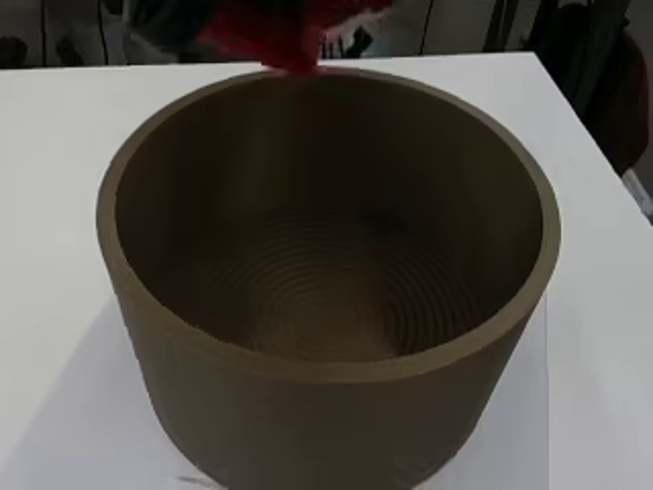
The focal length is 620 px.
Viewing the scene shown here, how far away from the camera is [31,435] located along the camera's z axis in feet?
1.233

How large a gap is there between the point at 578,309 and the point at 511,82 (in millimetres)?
293

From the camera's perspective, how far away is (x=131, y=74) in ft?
2.082

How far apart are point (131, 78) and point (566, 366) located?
19.11 inches

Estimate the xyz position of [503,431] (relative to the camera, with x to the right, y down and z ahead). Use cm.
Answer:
(10.6, 11.4, 37.9)

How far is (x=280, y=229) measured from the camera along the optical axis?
416mm

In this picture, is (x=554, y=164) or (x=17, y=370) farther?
(x=554, y=164)

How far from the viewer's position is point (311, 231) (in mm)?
421

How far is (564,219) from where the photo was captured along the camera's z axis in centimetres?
52.4

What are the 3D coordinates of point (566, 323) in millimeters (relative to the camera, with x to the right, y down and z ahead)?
(171, 57, 452)

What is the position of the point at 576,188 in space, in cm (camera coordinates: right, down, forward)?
(21.8, -5.0, 55.0)

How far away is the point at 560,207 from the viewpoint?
21.01 inches

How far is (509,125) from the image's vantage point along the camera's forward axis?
60.5cm

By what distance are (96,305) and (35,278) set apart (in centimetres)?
5.4

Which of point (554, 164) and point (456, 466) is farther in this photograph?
point (554, 164)

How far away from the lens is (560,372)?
0.423m

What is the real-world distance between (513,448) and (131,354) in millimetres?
251

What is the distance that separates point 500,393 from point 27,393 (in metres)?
0.300

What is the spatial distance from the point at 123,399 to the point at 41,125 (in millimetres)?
304

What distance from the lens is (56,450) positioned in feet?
1.217

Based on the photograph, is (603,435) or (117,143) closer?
(603,435)
